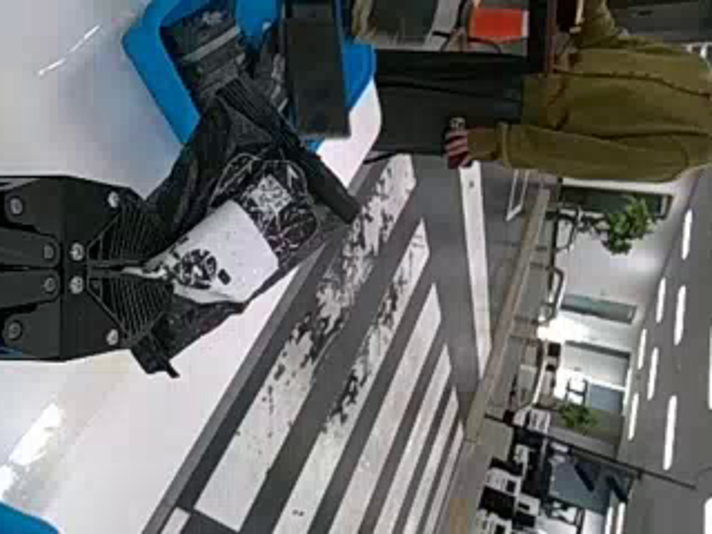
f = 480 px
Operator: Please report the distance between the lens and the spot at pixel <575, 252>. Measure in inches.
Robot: 335.9 inches
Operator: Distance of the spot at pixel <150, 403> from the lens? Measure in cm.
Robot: 49.8 centimeters
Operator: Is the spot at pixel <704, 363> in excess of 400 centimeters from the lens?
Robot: Yes
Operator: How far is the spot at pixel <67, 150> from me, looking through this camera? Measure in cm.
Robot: 37.4 centimeters
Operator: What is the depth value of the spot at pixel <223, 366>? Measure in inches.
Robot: 23.5 inches
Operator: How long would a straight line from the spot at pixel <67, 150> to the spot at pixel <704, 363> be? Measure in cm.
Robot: 760.5 centimeters
